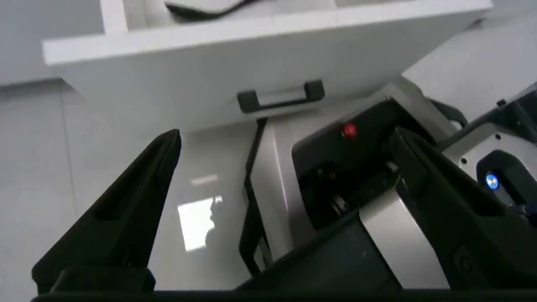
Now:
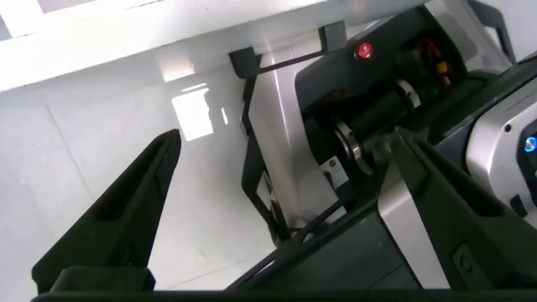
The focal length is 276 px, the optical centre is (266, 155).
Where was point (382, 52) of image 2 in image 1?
[365, 134]
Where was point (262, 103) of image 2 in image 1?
[262, 169]
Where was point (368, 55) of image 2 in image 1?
[353, 134]
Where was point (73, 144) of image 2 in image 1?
[80, 211]
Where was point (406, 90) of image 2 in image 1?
[393, 168]
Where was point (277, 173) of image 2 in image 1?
[274, 237]
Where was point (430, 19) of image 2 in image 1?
[401, 112]
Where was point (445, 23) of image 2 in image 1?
[415, 115]
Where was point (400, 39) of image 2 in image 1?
[379, 125]
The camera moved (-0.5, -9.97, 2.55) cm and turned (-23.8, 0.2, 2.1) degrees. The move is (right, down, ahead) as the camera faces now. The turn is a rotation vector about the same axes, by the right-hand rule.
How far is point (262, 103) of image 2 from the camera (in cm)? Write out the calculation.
Match in image 1: (262, 169)
Lens distortion: small
Corrected for the turn = (262, 169) rotated by (23.8, -0.2, -2.1) degrees = (259, 50)
Parallax in y = 50 - 103 = -53 px
Pixels from centre = 50 - 155 = -105 px
Depth = (focal length * move down - pixels from centre * move ahead) / parallax = (276 * (-9.97) - (-105) * 2.55) / (-53) = (-2751.72 - (-267.75)) / (-53) = -2483.97 / (-53) = 46.9 cm
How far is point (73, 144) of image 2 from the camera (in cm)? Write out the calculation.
Match in image 1: (80, 211)
Lens distortion: small
Corrected for the turn = (80, 211) rotated by (23.8, -0.2, -2.1) degrees = (79, 102)
Parallax in y = 102 - 144 = -42 px
Pixels from centre = 102 - 155 = -53 px
Depth = (focal length * move down - pixels from centre * move ahead) / parallax = (276 * (-9.97) - (-53) * 2.55) / (-42) = (-2751.72 - (-135.15)) / (-42) = -2616.57 / (-42) = 62.3 cm
